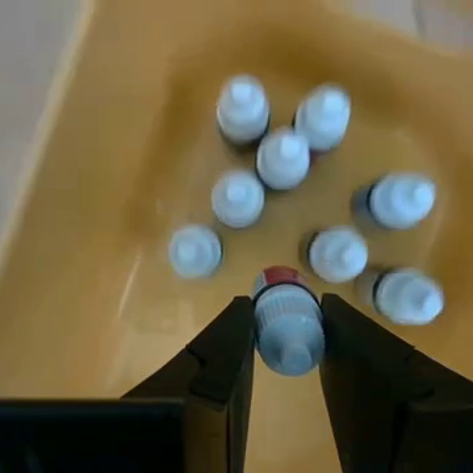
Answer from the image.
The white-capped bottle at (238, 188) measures 1.7 centimeters across.
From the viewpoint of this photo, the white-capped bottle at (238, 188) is 13.7 centimeters away.
